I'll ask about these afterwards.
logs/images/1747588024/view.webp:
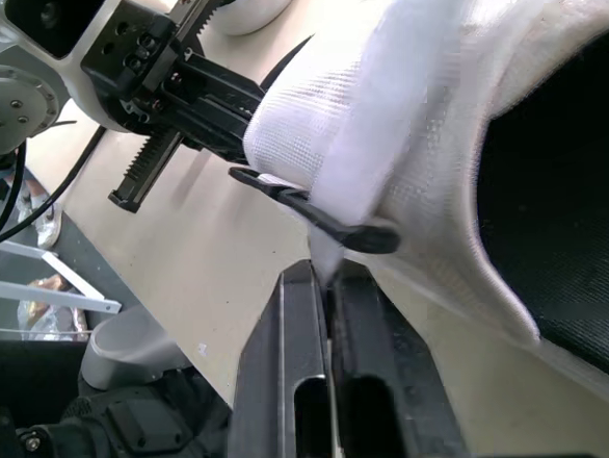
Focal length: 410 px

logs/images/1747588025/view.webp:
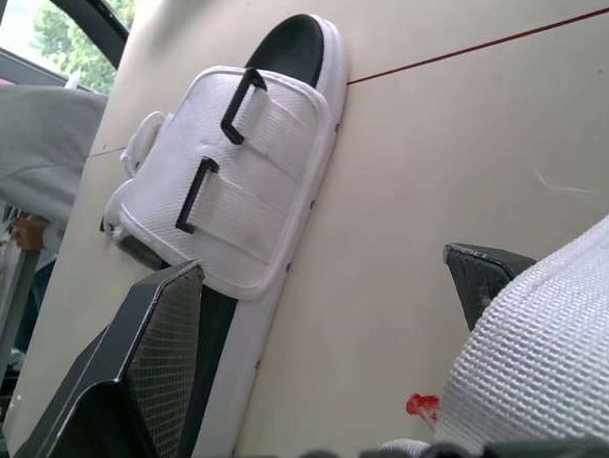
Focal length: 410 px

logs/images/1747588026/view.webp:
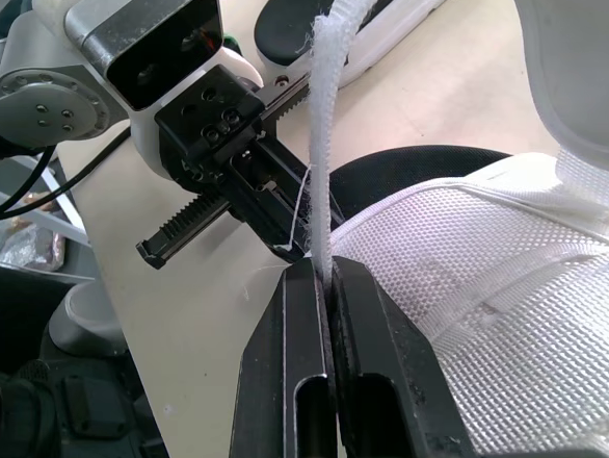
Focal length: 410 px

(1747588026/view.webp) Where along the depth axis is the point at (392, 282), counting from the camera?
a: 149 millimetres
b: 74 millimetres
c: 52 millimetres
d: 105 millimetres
d: 105 millimetres
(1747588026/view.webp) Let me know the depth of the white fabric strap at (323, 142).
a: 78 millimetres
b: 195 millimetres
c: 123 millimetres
a: 78 millimetres
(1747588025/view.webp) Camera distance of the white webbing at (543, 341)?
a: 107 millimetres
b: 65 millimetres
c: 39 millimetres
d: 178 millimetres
b: 65 millimetres
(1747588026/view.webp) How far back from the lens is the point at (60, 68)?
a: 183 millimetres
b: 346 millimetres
a: 183 millimetres
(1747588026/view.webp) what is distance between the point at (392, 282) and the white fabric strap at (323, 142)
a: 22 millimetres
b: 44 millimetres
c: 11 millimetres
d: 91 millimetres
b: 44 millimetres
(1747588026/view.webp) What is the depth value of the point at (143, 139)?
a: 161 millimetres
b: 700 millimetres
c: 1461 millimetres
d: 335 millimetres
a: 161 millimetres
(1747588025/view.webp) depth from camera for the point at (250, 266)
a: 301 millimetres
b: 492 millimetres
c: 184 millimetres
c: 184 millimetres
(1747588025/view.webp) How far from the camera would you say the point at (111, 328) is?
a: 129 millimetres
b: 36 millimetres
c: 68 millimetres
c: 68 millimetres
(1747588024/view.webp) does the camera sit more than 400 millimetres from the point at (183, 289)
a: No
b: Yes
a: No
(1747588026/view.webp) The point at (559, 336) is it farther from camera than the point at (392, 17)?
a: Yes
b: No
b: No
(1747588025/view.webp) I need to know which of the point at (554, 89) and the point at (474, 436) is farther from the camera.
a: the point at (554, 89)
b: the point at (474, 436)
a: the point at (554, 89)
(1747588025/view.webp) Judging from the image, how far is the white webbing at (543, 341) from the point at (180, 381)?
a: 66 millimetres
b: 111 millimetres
a: 66 millimetres
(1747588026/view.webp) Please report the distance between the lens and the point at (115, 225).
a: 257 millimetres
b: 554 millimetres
a: 257 millimetres
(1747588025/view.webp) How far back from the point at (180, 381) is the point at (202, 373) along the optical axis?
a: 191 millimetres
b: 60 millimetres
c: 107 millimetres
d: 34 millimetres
c: 107 millimetres
